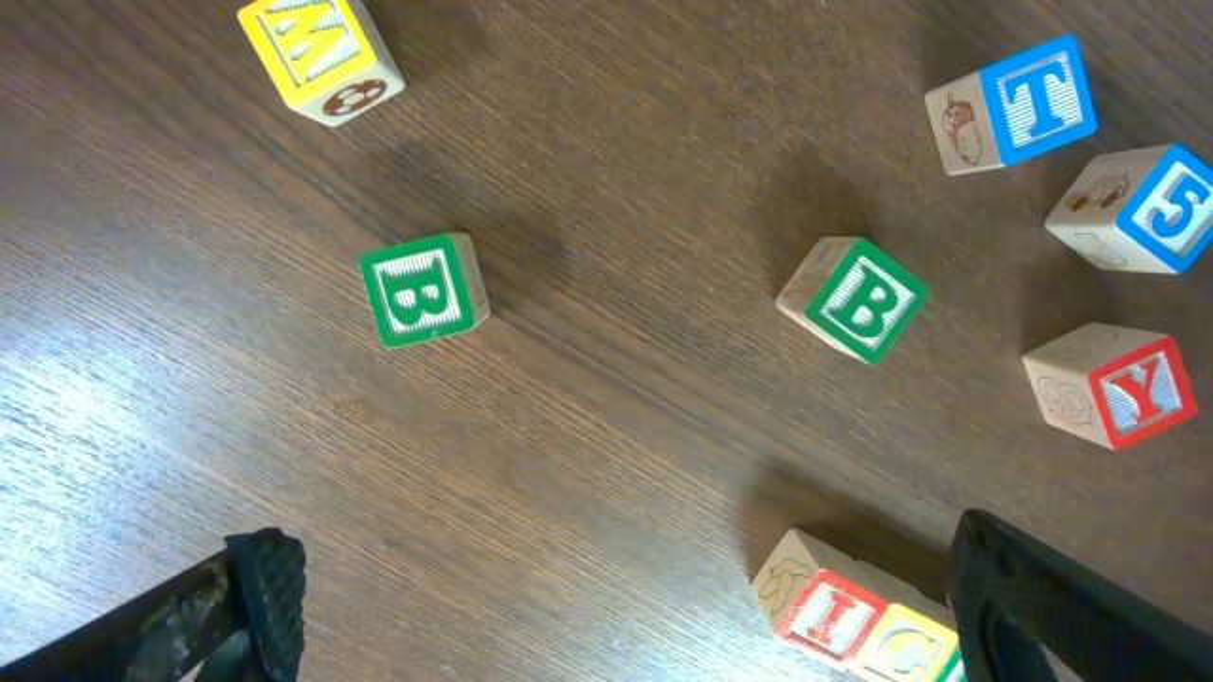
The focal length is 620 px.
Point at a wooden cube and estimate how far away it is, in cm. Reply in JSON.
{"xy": [1105, 372], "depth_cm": 19.9}
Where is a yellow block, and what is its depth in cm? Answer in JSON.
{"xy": [313, 48], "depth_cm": 17.4}
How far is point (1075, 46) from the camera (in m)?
0.181
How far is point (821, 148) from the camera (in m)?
0.213
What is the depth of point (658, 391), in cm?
22.5
